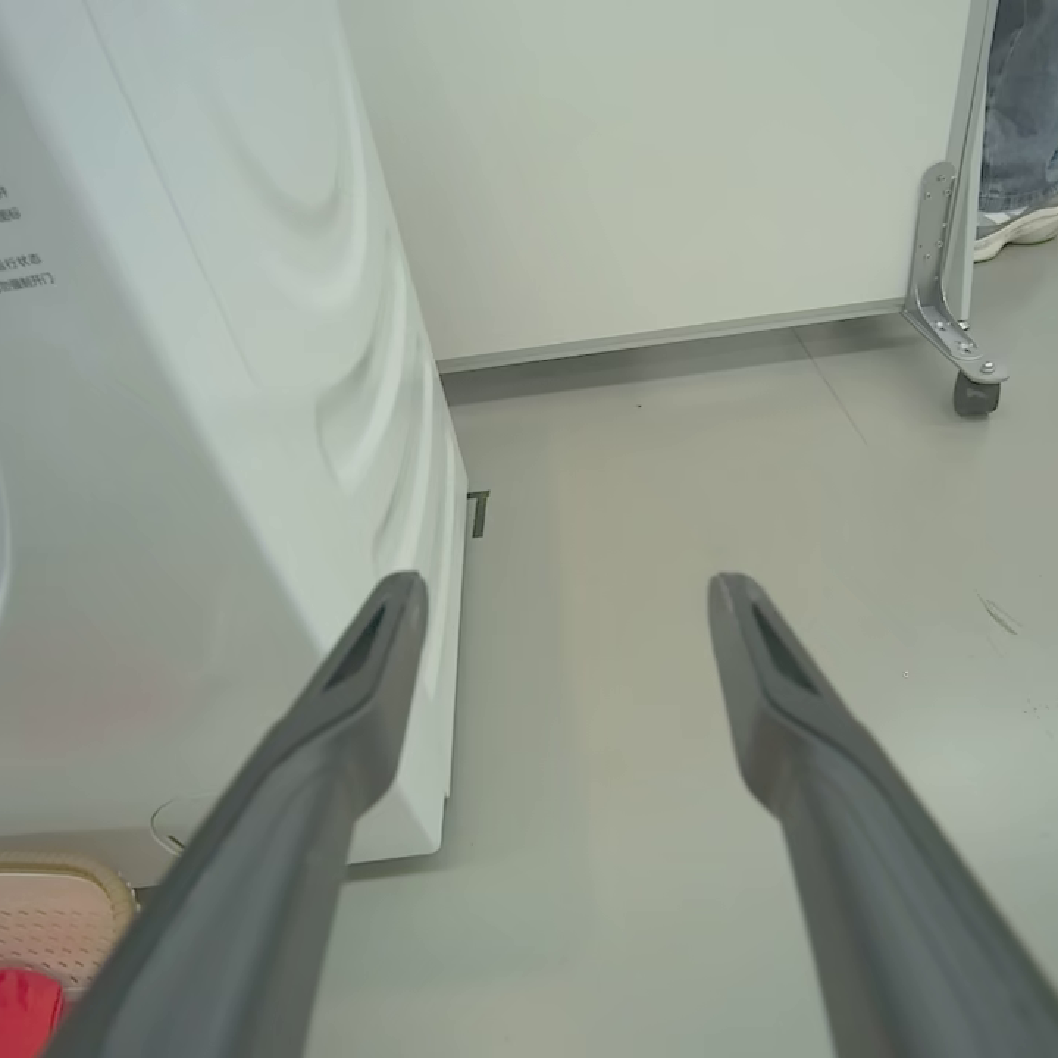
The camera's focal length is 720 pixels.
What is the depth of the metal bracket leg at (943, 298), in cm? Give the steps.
Physical size ≈ 20.4 cm
Endpoints: (918, 201), (964, 379)
Size in the image = sqrt((964 - 918)^2 + (379 - 201)^2) = 184 px
Distance from the camera = focal length * physical size / size in the image = 720 * 20.4 / 184 = 79.8 cm
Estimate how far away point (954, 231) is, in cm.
80.8
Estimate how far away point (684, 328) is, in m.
0.88
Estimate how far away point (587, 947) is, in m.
0.45
